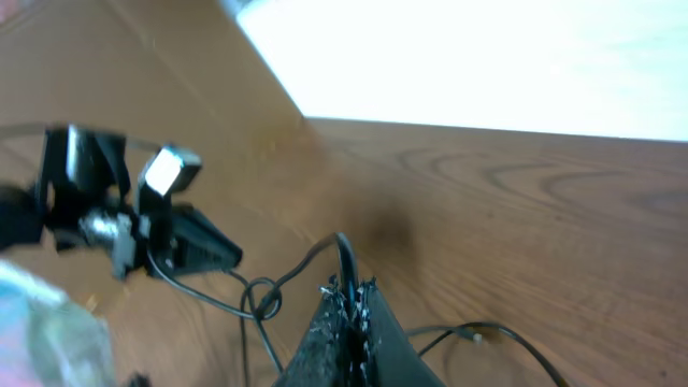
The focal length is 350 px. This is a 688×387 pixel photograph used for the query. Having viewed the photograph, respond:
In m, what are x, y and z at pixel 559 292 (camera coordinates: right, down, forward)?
(0.245, 0.113, 0.388)

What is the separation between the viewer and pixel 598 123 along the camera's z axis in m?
0.487

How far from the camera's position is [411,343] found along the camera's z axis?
0.437 m

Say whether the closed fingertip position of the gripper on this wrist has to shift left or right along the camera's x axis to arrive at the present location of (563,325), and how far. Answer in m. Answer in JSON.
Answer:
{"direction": "right", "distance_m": 0.235}

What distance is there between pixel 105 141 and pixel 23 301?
764 mm

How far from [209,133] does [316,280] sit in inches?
23.05

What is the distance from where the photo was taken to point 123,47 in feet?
2.664

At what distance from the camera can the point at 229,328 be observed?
0.629m

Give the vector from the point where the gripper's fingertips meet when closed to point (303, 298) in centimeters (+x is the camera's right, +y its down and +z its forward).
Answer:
(-6.2, 14.3, 48.9)

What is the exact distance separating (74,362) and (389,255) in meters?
0.921

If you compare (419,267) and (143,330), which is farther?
(143,330)

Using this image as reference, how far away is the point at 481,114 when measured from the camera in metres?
0.622

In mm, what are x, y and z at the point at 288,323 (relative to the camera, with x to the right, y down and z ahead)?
(-85, 212, 564)

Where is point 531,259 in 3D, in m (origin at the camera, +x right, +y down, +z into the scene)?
(0.236, 0.084, 0.430)

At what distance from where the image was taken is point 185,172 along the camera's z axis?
0.342m

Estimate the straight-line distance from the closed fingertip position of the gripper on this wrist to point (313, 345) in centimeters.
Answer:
3.0

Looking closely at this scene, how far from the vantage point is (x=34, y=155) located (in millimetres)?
761

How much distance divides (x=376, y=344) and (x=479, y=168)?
22.29 inches

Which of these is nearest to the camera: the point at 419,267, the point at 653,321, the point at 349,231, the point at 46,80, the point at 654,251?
the point at 653,321

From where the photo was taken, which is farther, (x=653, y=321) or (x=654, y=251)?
(x=654, y=251)

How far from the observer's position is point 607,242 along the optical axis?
0.397 metres

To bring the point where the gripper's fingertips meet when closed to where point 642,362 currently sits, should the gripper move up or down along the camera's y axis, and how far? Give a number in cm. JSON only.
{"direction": "down", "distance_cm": 12.0}

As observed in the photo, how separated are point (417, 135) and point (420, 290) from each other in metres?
0.363

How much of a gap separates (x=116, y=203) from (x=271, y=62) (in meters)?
0.764

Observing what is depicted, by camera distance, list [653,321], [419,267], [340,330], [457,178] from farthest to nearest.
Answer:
[457,178] > [419,267] > [653,321] > [340,330]

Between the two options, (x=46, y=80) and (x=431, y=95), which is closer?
(x=431, y=95)

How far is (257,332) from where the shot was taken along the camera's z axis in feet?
1.923
